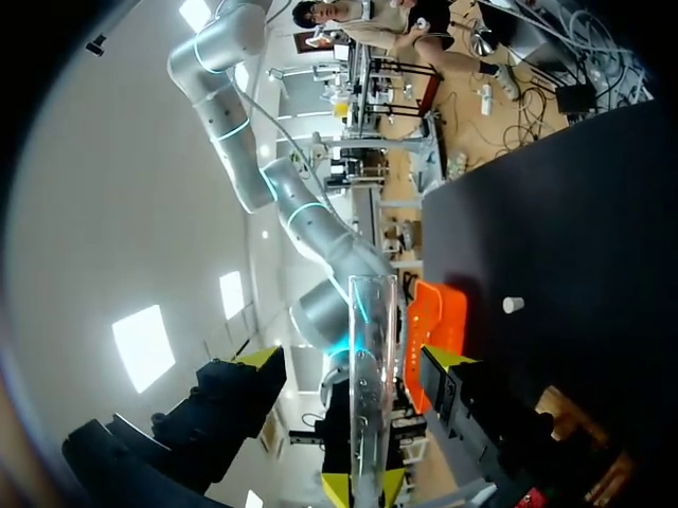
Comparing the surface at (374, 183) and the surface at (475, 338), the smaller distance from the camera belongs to the surface at (475, 338).
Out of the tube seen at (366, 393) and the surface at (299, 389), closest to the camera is the tube seen at (366, 393).
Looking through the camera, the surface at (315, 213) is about 43.8 cm away.
